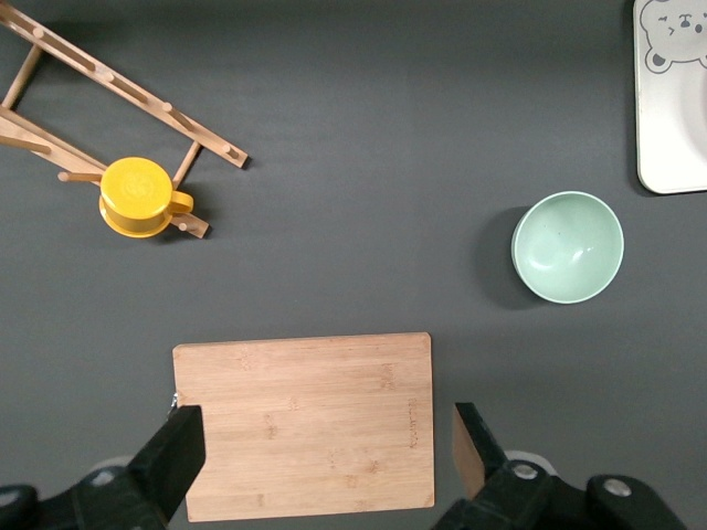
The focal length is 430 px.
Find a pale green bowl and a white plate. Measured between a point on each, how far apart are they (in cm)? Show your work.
Pale green bowl: pixel (568, 240), depth ≈ 55.4 cm
White plate: pixel (668, 27), depth ≈ 54.7 cm
Gap across the image ≈ 30.1 cm
Depth gap = 55.4 − 54.7 = 0.7 cm
Straight-line distance = √(gap across the image² + depth gap²) = √(30.1² + 0.7²) = 30.1 cm
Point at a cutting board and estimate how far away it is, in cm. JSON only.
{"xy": [317, 424], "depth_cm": 56.1}
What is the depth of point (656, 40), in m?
0.547
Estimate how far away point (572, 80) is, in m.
0.547
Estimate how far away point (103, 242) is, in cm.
54.2
